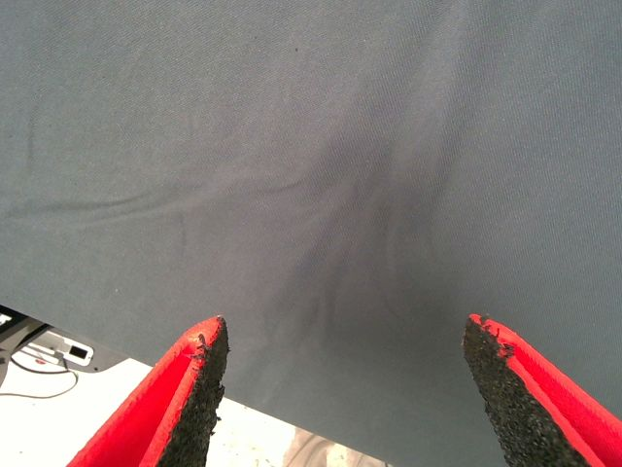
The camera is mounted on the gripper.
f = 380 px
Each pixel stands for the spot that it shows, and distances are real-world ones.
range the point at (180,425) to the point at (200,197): 5 in
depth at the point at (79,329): 8 in
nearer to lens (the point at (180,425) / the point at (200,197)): The point at (180,425)
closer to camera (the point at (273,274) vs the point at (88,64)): The point at (88,64)
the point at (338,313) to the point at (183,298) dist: 3 in
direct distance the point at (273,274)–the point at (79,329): 5 in
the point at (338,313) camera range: 8 in
